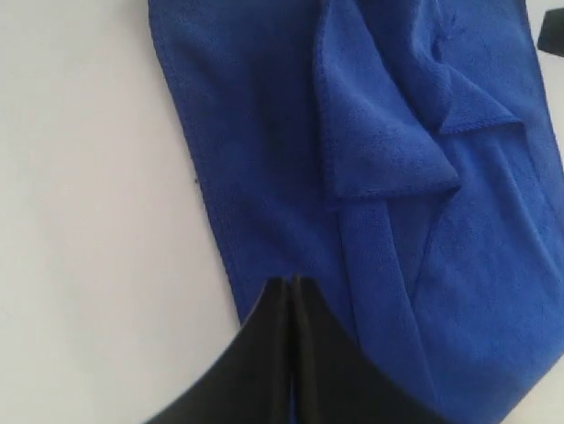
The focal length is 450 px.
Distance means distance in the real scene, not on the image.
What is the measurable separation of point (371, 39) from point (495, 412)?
0.807 feet

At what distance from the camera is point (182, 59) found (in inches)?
8.67

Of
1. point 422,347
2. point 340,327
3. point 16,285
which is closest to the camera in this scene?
point 340,327

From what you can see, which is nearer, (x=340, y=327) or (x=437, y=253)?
(x=340, y=327)

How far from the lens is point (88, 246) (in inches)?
8.10

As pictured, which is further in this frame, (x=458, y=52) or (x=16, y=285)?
(x=458, y=52)

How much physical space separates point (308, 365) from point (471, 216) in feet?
0.83

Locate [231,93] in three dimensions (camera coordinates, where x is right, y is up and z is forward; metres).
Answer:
(-0.026, 0.061, 0.231)

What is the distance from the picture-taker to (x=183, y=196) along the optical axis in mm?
225

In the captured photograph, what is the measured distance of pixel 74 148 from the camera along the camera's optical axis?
0.21 metres

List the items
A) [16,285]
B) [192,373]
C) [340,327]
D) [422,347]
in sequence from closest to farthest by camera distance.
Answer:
[340,327]
[16,285]
[192,373]
[422,347]

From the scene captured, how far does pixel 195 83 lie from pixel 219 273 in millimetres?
96

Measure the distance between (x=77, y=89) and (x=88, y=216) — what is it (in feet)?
0.19

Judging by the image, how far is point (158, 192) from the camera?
0.22 metres

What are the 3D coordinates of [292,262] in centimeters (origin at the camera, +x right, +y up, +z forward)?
(0.5, -2.7, 23.9)

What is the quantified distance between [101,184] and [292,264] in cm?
10.2

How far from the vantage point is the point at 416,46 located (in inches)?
10.83

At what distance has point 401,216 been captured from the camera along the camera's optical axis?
26.9 centimetres

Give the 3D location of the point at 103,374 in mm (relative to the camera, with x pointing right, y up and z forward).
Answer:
(-79, -72, 205)

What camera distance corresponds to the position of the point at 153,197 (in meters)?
0.22

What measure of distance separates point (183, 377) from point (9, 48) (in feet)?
0.56

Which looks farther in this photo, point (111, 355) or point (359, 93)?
point (359, 93)

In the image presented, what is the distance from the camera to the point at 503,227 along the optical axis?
312 mm
